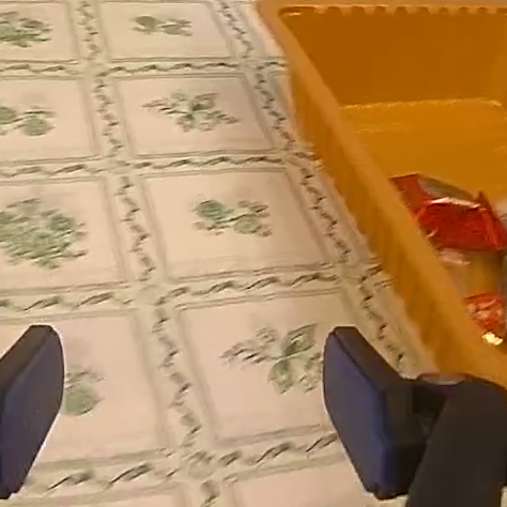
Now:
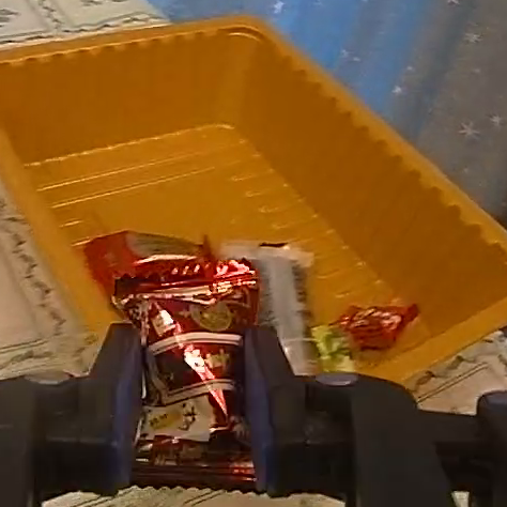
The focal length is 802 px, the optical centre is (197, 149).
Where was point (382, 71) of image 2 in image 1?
out of view
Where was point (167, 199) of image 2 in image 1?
[442, 158]
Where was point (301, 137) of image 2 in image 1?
out of view
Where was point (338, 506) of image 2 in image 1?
out of view
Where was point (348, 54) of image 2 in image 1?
out of view
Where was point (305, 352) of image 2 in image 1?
out of view
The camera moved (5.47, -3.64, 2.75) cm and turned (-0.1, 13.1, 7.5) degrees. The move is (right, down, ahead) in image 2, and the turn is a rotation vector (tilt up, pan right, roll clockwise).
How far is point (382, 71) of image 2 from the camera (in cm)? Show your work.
In image 1: out of view, so can't triangulate
Depth by eye ≈ 123.5 cm
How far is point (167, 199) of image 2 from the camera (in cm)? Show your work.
In image 1: (442, 158)
Lens distortion: too large to triangulate
Depth by eye ≈ 46.1 cm
